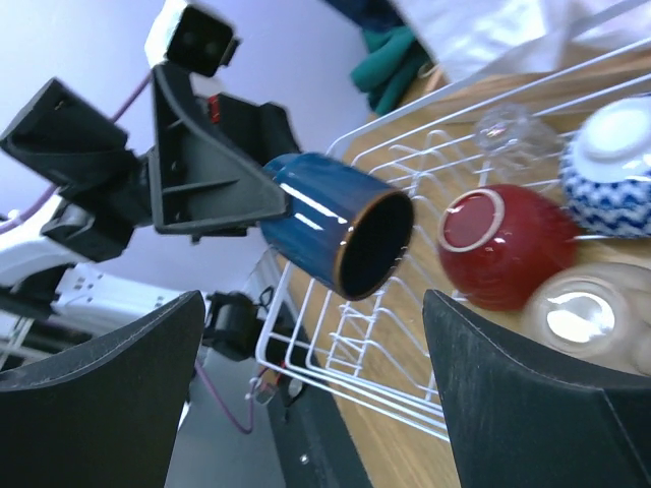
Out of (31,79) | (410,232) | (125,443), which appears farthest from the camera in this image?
(31,79)

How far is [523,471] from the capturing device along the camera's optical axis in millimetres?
74

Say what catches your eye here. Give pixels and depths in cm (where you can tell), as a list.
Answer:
- blue-white bowl (610, 168): 27.4 cm
- clear glass (512, 130)

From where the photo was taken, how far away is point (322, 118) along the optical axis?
0.79 metres

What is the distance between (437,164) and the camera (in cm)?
53.9

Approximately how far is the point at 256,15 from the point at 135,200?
1.715ft

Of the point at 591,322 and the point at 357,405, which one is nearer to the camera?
the point at 591,322

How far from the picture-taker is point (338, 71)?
0.76 meters

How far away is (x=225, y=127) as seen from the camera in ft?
0.91

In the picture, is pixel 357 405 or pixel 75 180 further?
pixel 357 405

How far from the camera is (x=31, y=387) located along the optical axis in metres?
0.07

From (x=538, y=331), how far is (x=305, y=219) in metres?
0.17

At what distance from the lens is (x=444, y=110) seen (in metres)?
0.52

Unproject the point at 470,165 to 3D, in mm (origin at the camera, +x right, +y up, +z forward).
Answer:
(172, 98, 482)

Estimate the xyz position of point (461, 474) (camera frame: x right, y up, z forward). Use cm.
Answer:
(3.6, -6.2, 10.8)

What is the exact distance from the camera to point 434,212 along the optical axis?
500mm

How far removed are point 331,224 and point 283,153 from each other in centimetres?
12.6

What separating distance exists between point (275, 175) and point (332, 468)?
384 mm
